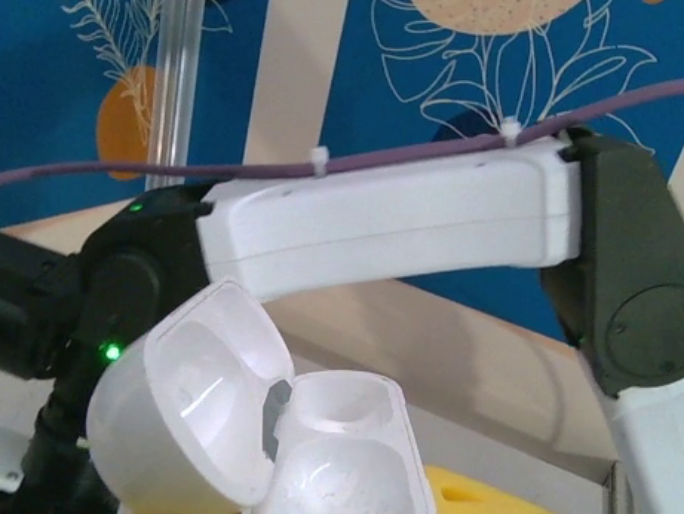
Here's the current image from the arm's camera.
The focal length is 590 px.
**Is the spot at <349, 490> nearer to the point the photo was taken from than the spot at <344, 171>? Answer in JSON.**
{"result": true}

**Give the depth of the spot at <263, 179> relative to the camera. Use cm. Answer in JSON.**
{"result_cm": 31.3}

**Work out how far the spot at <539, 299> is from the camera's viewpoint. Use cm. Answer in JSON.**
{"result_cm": 72.3}

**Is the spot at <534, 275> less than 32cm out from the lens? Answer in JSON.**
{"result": false}

